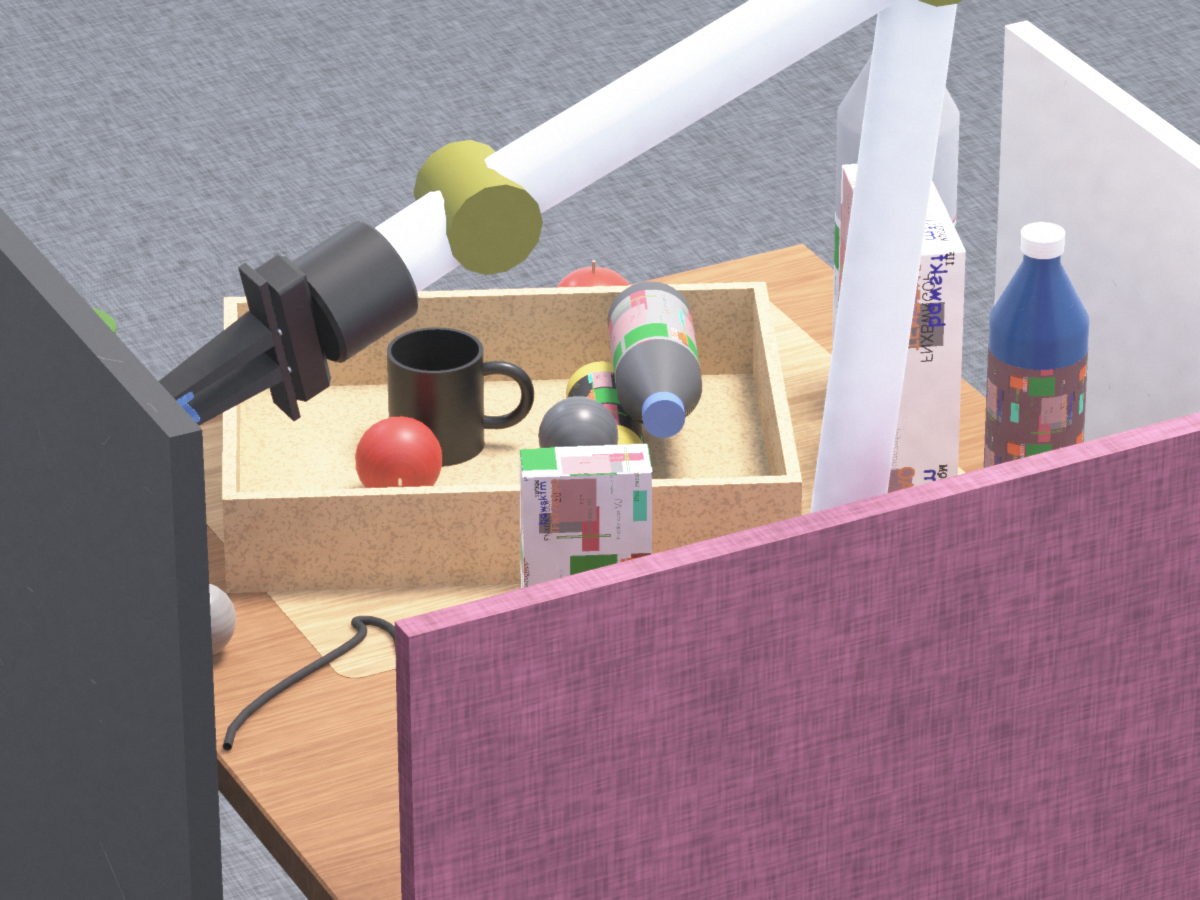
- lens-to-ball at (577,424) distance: 3.73 metres
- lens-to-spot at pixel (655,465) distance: 3.86 metres
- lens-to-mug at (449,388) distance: 3.83 metres
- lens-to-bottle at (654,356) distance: 3.79 metres
